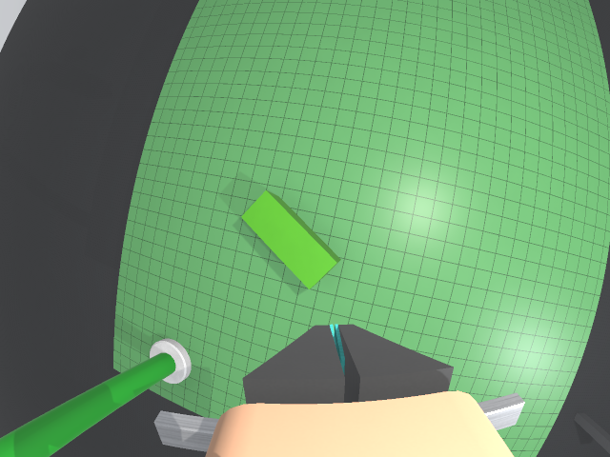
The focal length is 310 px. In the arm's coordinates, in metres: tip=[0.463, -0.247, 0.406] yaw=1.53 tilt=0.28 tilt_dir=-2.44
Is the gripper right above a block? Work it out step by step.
Block: pixel (291, 239)
Going straight down, the gripper lands at: (359, 266)
Offset right in the image ~ -0.089 m
Offset up in the image ~ 0.043 m
Image right, in the arm's axes = (cos(yaw), sin(yaw)) = (cos(1.53), sin(1.53)) = (0.041, 0.999)
Image up, in the arm's axes = (-sin(yaw), cos(yaw)) = (-0.999, 0.041)
Move = offset right * image right + offset up * image up = -0.089 * (0.041, 0.999) + 0.043 * (-0.999, 0.041) = (-0.047, -0.087) m
New position = tip + move = (0.463, -0.247) + (-0.047, -0.087) = (0.416, -0.334) m
Distance to move = sqrt((-0.047)**2 + (-0.087)**2) = 0.099 m
Lined up (within 0.02 m)? 0.099 >= 0.02, so no
